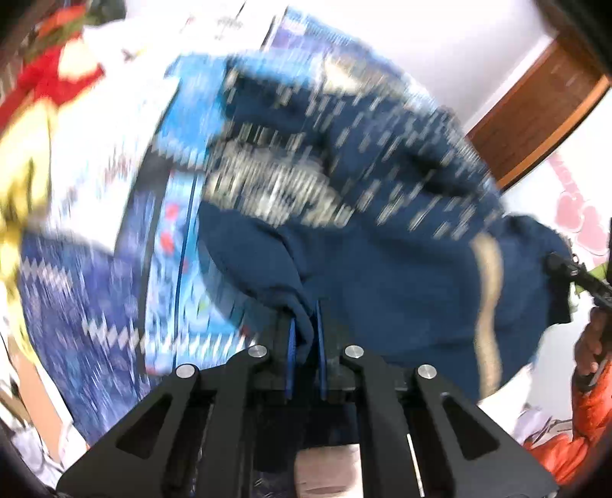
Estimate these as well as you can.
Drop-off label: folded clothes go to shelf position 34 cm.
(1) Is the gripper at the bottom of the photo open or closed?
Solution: Closed on the fabric
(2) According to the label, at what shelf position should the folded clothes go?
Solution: 34 cm
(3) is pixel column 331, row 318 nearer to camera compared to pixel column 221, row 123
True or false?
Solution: true
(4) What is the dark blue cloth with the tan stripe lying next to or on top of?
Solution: It is lying over other patterned blue fabric.
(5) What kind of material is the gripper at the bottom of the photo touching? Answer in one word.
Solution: Fabric
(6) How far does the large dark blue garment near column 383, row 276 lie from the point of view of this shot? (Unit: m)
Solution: 0.160 m
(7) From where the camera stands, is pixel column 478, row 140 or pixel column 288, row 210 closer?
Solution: pixel column 288, row 210
